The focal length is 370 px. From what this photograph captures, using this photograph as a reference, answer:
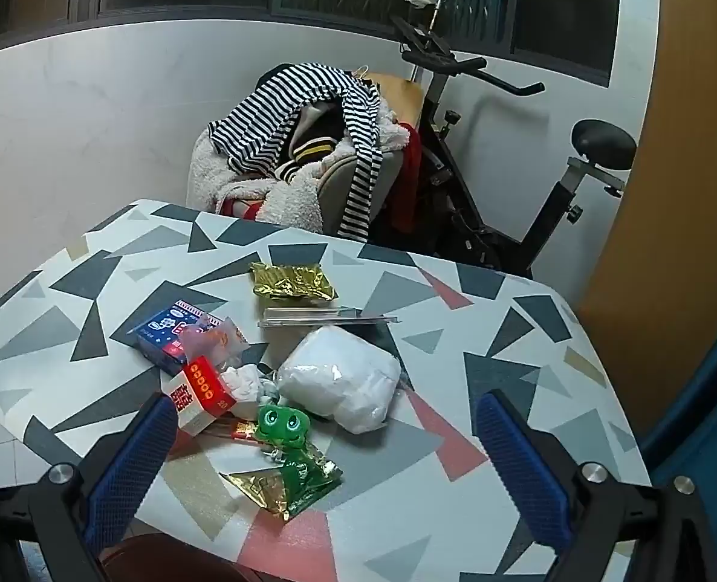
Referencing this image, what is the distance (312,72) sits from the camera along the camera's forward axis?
36.40 inches

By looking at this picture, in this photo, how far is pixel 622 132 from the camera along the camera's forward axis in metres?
0.750

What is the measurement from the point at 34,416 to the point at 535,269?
57.50 inches

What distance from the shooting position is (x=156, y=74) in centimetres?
91.6

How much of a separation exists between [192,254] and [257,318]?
8.33 inches

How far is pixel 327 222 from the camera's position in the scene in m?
0.875

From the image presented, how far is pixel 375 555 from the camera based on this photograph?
0.252 metres

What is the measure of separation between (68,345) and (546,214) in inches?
44.20

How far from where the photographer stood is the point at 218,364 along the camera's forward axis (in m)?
0.348

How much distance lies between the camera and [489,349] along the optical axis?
49.9 centimetres

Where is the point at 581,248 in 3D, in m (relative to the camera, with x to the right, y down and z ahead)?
(0.776, -0.147, 1.118)

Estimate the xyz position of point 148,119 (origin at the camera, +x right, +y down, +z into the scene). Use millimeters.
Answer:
(-674, -565, 983)

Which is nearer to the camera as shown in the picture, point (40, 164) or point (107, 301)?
point (107, 301)

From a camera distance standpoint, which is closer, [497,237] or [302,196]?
[302,196]

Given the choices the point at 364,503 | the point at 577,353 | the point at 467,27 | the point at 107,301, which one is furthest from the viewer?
the point at 467,27

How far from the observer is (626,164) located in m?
0.748

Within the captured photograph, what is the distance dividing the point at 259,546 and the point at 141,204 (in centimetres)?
76.2

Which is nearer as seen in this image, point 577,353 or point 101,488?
point 101,488

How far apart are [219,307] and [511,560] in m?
0.466

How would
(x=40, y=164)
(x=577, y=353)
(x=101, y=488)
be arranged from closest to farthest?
(x=101, y=488) < (x=577, y=353) < (x=40, y=164)

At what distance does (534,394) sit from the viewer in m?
0.432

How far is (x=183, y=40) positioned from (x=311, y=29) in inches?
19.24

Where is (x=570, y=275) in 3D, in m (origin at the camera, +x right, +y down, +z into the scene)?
(0.758, -0.054, 1.175)
